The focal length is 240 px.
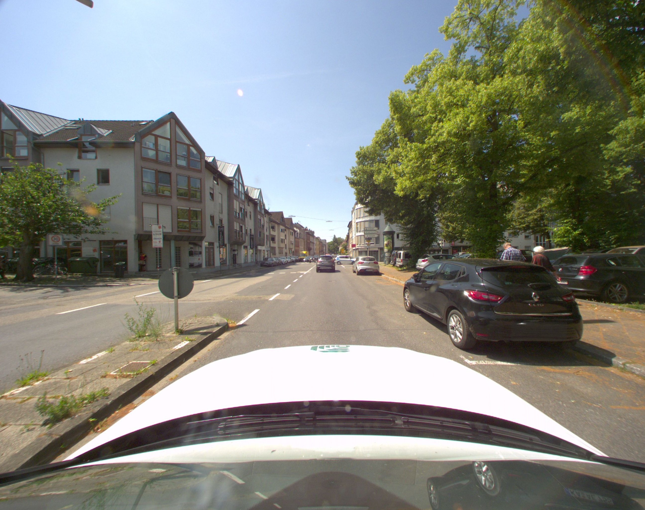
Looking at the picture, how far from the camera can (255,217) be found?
41.8 metres

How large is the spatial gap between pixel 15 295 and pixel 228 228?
1978 cm

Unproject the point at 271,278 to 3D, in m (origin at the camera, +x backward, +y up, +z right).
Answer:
(-17.50, -1.74, -4.02)

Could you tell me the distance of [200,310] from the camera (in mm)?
7033

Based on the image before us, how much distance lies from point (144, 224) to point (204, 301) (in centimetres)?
1483

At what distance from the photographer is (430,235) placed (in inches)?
751

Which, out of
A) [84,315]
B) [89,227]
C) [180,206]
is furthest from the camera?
[180,206]

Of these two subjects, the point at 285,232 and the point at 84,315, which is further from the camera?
the point at 285,232

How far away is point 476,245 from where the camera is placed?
39.4 ft

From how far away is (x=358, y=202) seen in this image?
70.3ft

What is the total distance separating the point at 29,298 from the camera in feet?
33.1

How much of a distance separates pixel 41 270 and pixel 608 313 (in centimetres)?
2753

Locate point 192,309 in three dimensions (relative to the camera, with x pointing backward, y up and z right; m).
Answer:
(-7.25, -1.66, -4.03)

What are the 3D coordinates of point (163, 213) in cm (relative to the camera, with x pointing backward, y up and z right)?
(-1981, 325, -1343)

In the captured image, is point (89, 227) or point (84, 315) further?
point (89, 227)

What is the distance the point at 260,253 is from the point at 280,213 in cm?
1991

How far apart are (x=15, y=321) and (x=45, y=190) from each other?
1231 centimetres

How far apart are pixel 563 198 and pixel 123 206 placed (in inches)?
1355

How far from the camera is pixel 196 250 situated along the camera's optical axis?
23.0 metres

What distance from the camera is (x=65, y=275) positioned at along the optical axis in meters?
16.4

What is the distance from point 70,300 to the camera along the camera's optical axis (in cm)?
979

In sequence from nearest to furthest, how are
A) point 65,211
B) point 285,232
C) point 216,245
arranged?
point 65,211 < point 216,245 < point 285,232

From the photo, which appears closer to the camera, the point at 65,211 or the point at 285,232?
the point at 65,211
